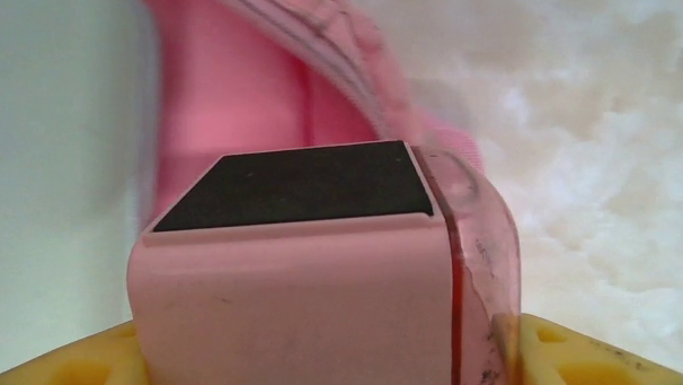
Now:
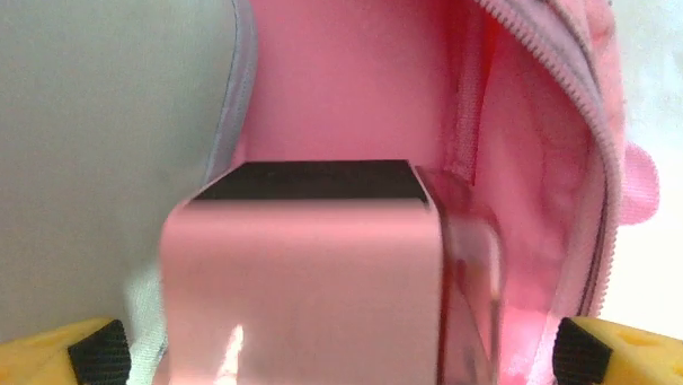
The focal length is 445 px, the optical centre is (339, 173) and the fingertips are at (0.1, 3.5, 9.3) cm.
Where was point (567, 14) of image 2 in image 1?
[336, 42]
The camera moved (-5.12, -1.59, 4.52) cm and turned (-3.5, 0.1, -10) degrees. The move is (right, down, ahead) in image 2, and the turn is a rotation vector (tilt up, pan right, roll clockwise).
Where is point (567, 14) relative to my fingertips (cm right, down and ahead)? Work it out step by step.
In image 1: (336, 42)
Lens distortion: small
With the camera's turn undone = (336, 42) rotated by (3.5, -0.1, 10) degrees = (361, 13)
Disparity in x = 361 - 567 = -206 px
Pixels from centre = 361 - 339 = 22 px
Depth = (focal length * move right - pixels from centre * move ahead) / disparity = (445 * (-5.12) - 22 * 4.52) / (-206) = (-2278.4 - 99.44) / (-206) = -2377.84 / (-206) = 11.5 cm
Right of the camera = (x - centre x) * depth / focal length = (567 - 339) * 11.5 / 445 = 5.9 cm
Down from the camera = (y - centre y) * depth / focal length = (14 - 173) * 11.5 / 445 = -4.1 cm
Offset = (right, down, depth) - fingertips = (5.9, -4.1, 11.5) - (0.1, 3.5, 9.3) = (5.8, -7.6, 2.2) cm
Would the fingertips close on that exact spot? no
